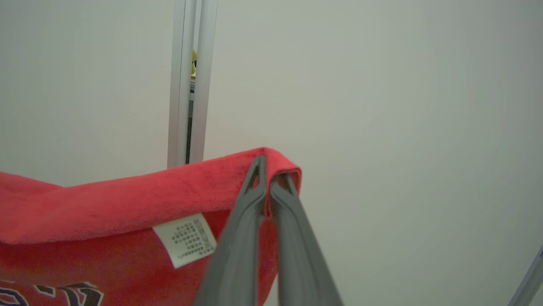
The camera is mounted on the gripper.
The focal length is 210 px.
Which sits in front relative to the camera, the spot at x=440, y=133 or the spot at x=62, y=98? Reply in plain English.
Going with the spot at x=62, y=98.
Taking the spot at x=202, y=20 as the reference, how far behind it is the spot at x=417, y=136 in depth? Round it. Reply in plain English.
Just about 7cm.
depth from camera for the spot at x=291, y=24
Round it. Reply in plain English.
Close to 42cm.
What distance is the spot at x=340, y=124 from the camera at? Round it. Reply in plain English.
47cm or so.
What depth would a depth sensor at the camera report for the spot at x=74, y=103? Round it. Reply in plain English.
I'd estimate 42cm.
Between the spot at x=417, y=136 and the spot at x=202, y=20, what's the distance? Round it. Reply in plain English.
It's about 53cm.
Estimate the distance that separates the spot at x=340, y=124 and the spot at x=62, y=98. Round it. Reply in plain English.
roughly 59cm
